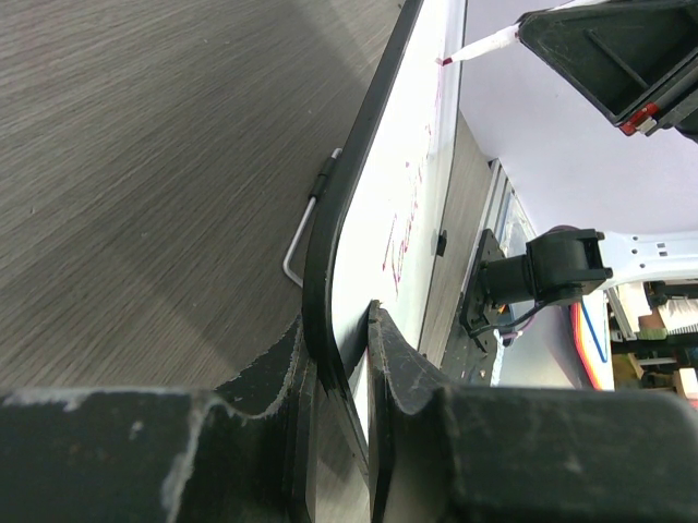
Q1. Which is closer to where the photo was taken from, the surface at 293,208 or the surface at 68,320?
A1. The surface at 68,320.

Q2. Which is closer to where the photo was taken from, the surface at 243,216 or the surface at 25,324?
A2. The surface at 25,324.

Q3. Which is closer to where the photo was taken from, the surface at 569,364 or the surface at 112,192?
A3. The surface at 112,192.

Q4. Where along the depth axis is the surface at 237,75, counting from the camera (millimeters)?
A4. ~334 millimeters.

